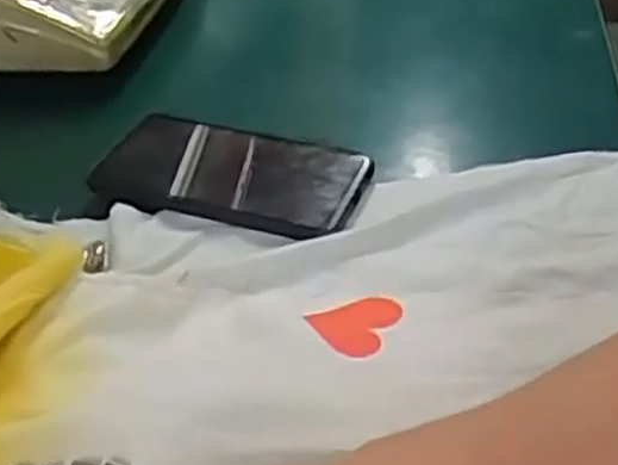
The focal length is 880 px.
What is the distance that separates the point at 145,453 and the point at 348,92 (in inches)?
27.54

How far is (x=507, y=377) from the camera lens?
40.1cm

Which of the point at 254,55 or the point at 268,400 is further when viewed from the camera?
the point at 254,55

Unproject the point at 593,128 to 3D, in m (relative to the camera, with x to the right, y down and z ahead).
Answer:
(0.201, -0.074, 0.611)

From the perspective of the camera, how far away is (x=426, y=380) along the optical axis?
40.2cm

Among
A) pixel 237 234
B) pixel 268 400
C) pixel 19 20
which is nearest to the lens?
pixel 268 400

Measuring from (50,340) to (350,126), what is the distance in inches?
27.00

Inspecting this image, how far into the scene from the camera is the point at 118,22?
66.8cm

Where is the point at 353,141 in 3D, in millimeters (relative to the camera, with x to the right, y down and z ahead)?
(56, -114, 1092)

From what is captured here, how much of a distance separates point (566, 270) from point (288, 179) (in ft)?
0.560

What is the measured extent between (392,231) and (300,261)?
5.3 cm

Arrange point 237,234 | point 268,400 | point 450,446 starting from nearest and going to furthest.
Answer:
point 450,446 → point 268,400 → point 237,234

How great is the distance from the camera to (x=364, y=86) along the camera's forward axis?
100.6 cm

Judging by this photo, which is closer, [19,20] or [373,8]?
[19,20]

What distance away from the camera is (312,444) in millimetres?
380

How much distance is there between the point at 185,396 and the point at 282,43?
24.97 inches

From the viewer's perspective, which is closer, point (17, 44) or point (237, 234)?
point (237, 234)

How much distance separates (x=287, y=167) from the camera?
1.737 feet

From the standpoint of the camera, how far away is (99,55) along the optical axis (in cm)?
63.9

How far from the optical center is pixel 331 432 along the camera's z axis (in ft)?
1.265

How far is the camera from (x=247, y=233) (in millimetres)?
501

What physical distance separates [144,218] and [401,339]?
180mm

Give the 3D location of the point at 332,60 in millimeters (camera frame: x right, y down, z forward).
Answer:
(27, -193, 976)
